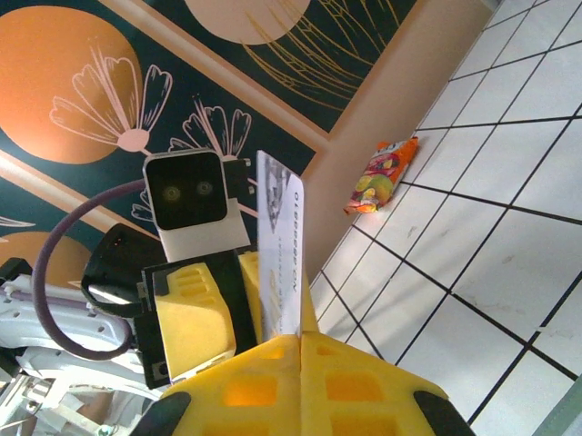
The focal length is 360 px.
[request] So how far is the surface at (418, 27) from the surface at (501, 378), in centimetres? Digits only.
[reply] 64.1
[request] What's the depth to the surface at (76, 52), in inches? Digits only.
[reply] 24.0
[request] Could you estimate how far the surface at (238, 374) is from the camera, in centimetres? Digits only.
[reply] 7.0
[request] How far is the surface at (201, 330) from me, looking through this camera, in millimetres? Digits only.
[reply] 132
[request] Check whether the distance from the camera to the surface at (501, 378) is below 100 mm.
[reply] no
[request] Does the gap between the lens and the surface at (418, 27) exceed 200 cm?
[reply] no
